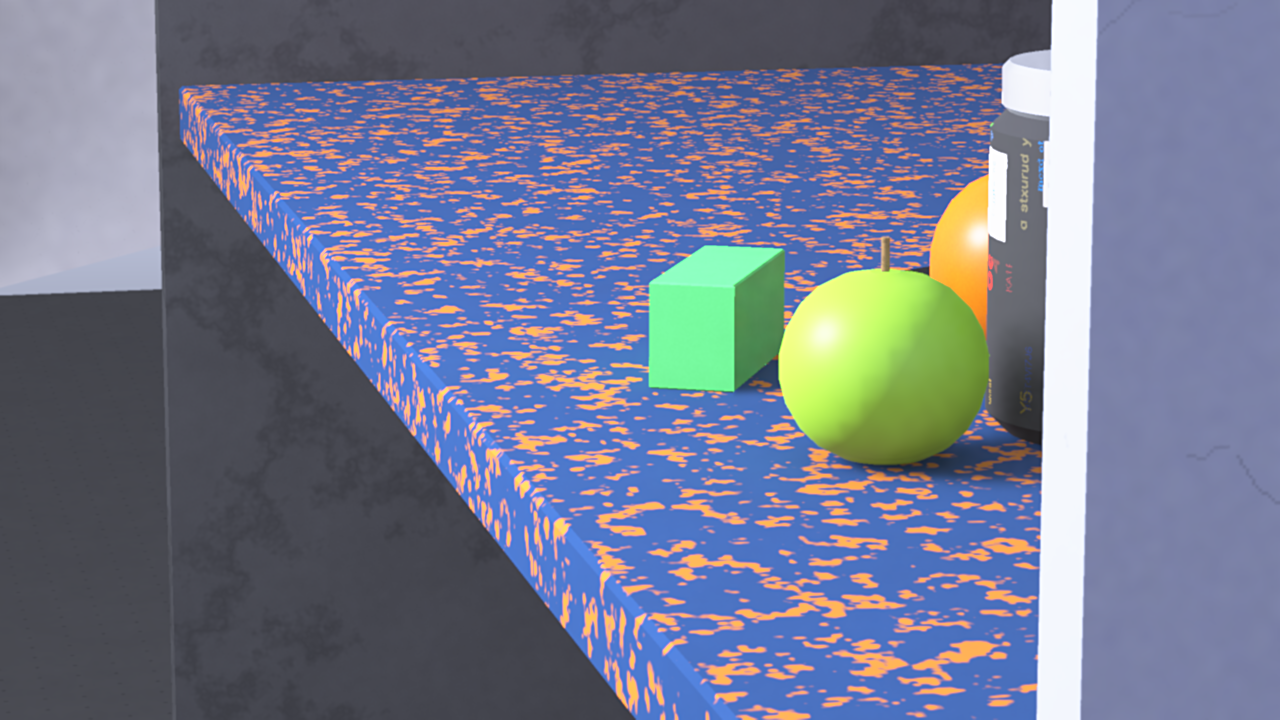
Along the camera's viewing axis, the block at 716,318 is 1.2 m out.
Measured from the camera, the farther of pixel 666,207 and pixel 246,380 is pixel 246,380.
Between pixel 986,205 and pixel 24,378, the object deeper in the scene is pixel 24,378.
